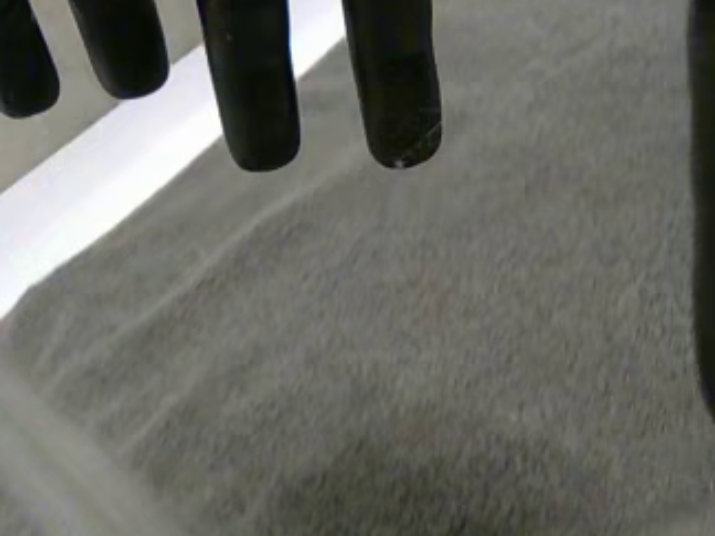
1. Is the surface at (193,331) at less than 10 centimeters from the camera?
No.
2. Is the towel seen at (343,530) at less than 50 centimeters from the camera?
Yes.
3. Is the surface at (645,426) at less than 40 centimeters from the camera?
Yes.
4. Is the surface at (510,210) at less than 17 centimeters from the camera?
No.
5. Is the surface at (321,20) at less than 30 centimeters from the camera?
No.
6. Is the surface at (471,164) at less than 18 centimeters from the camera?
No.
